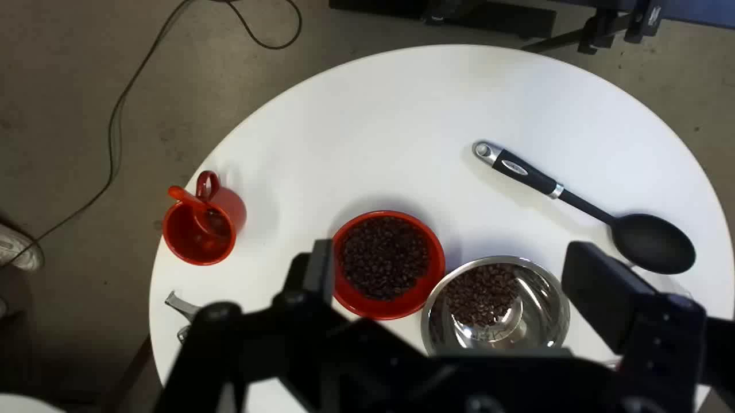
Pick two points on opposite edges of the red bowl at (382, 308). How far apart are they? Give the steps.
Physical span ≈ 15.3 cm
Edge pixels: (388, 211), (390, 319)
Span in pixels = sqrt((390 - 388)^2 + (319 - 211)^2) = 108 px
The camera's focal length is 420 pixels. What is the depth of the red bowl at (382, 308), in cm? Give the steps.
Depth = focal length * physical span / span in pixels = 420 * 15.3 / 108 = 59.5 cm
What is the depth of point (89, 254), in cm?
147.2
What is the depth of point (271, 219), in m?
0.606
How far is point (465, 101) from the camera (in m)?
0.548
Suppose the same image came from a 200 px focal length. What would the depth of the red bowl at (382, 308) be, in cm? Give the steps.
Depth = focal length * physical span / span in pixels = 200 * 15.3 / 108 = 28.3 cm
